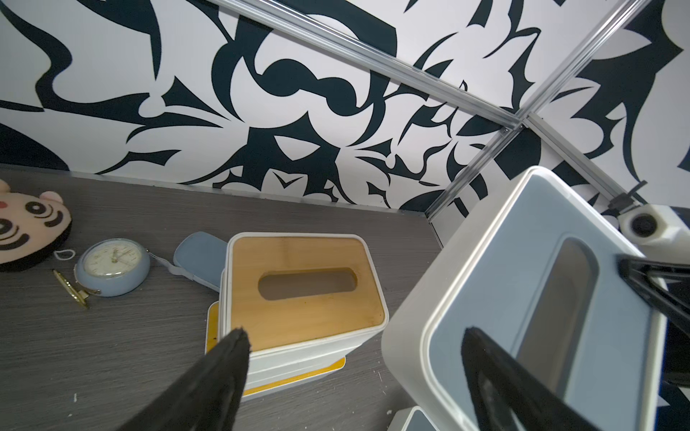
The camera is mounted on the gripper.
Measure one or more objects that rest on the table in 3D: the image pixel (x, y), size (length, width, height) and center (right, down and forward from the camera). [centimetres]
- blue alarm clock: [113, 267]; [8.2, 7.8, 5.4]; [-38.3, 8.8, 41.9] cm

